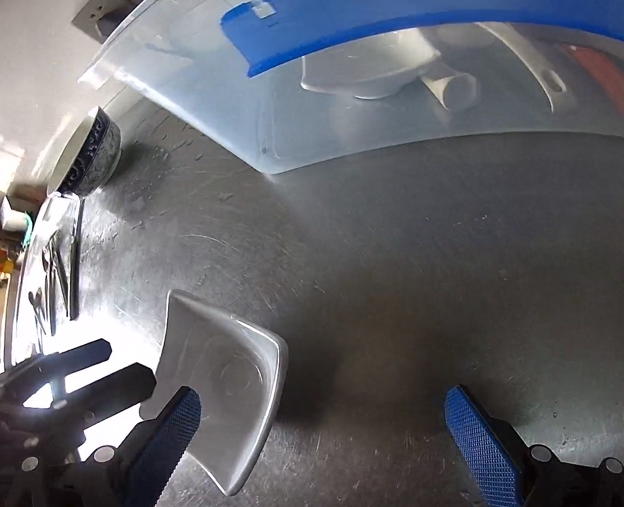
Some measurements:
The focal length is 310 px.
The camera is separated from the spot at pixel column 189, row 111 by 6 in.
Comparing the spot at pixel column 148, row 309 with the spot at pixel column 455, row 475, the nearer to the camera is the spot at pixel column 455, row 475.
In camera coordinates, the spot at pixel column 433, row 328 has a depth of 5 in.
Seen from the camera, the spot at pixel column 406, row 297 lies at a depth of 6 in.
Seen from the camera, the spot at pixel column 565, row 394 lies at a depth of 4 in.
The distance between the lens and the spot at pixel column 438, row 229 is 6 in.
